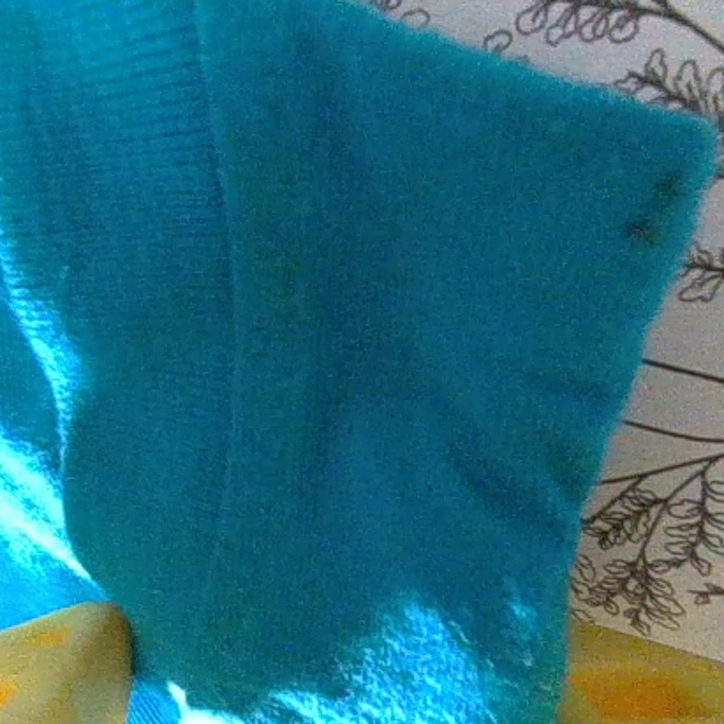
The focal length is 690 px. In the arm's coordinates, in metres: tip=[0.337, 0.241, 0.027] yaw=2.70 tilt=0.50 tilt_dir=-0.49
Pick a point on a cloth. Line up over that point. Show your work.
Cloth: at (162, 300)
Where the gripper would land: (292, 633)
Error right in the picture ≈ -0.015 m
Error up in the picture ≈ 0.046 m
Picture right, in the arm's axes = (cos(yaw), sin(yaw)) = (cos(2.70), sin(2.70)) = (-0.904, 0.427)
Picture up, in the arm's axes = (-sin(yaw), cos(yaw)) = (-0.427, -0.904)
Move = error right · picture right + error up · picture up = -0.015 · (-0.904, 0.427) + 0.046 · (-0.427, -0.904) = (-0.006, -0.048) m
Target = tip + move = (0.337, 0.241) + (-0.006, -0.048) = (0.331, 0.193) m
Length of the move = √((-0.006)² + (-0.048)²) = 0.048 m
Lined up already (within 0.02 m)? 0.048 ≥ 0.02, so no
